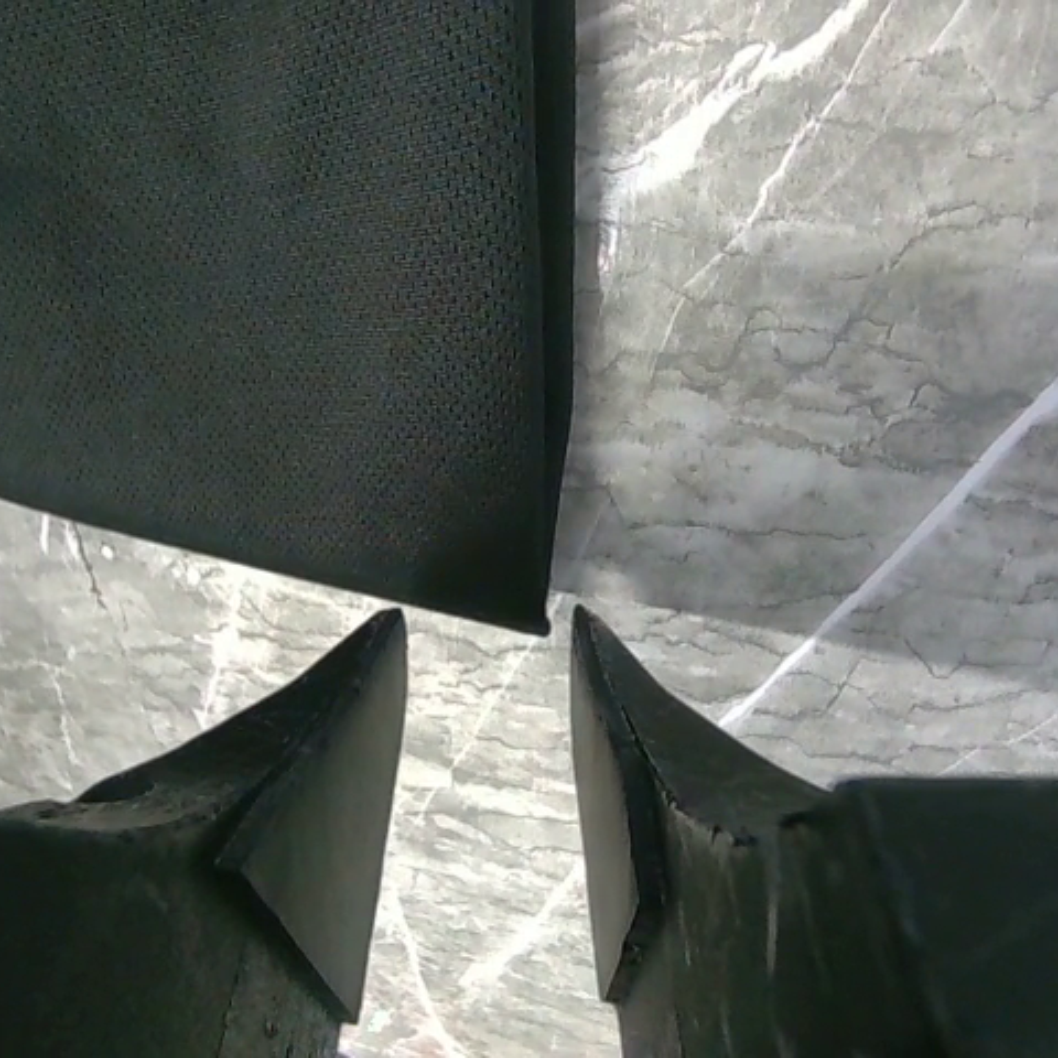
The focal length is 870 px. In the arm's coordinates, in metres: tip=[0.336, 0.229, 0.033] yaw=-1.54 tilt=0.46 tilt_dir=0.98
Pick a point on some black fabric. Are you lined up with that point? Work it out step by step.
Black fabric: at (206, 276)
Spot straight below the gripper: (511, 590)
Error right in the picture ≈ -0.052 m
Error up in the picture ≈ 0.054 m
Picture right, in the arm's axes = (cos(yaw), sin(yaw)) = (cos(-1.54), sin(-1.54)) = (0.031, -1.000)
Picture up, in the arm's axes = (-sin(yaw), cos(yaw)) = (1.000, 0.031)
Move = error right * picture right + error up * picture up = -0.052 * (0.031, -1.000) + 0.054 * (1.000, 0.031) = (0.052, 0.054) m
New position = tip + move = (0.336, 0.229) + (0.052, 0.054) = (0.388, 0.283) m
Length of the move = sqrt(0.052^2 + 0.054^2) = 0.075 m
Lined up (within 0.02 m)? 0.075 >= 0.02, so no
